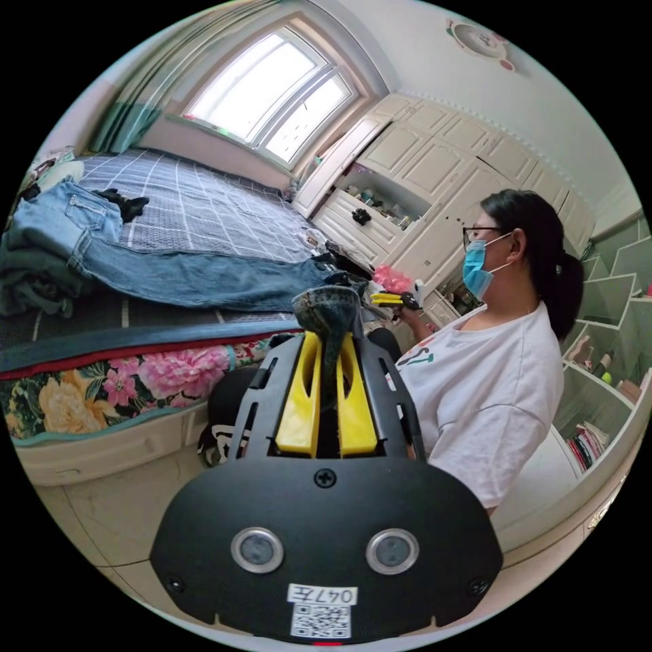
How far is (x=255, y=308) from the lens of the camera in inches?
20.89

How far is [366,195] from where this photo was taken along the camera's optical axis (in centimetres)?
220.6

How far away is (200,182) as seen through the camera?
1.073 meters

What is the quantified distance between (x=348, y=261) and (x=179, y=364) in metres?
1.150

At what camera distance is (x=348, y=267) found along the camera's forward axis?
125.7cm

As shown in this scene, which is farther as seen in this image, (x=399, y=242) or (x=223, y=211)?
(x=399, y=242)

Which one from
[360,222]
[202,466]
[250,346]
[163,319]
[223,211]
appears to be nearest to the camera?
[163,319]

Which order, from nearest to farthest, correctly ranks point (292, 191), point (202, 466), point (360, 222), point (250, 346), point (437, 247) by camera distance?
point (250, 346), point (202, 466), point (437, 247), point (360, 222), point (292, 191)

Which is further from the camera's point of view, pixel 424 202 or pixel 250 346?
pixel 424 202

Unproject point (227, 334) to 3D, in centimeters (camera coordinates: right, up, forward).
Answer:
(-23.1, -0.8, 39.9)

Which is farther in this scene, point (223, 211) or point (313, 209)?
point (313, 209)

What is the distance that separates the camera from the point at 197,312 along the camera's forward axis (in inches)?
14.72

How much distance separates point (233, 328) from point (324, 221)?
7.580ft

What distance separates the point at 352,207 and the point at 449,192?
1138 millimetres

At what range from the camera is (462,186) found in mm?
1348

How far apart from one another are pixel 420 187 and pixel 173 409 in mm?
2507

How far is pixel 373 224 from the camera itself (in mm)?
1937

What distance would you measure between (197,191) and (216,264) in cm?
95.9

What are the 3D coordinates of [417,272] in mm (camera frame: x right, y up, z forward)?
(902, 592, 1770)

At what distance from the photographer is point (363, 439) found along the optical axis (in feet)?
0.209

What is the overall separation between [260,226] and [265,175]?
1.727 metres

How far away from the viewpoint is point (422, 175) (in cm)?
153.6

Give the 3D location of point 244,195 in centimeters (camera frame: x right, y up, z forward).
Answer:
(-86.7, 139.0, 156.6)
